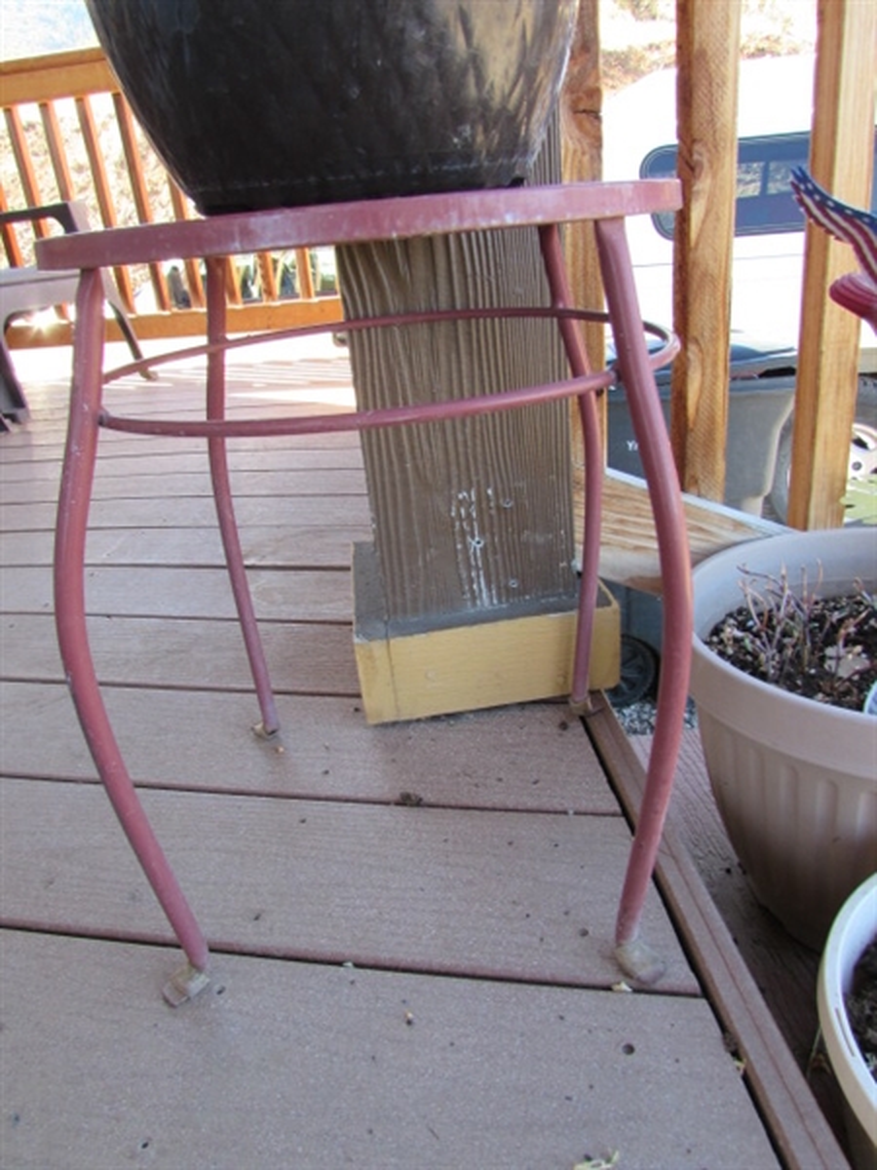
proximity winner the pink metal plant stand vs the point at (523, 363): The pink metal plant stand
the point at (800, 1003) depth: 81cm
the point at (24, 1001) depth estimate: 68cm
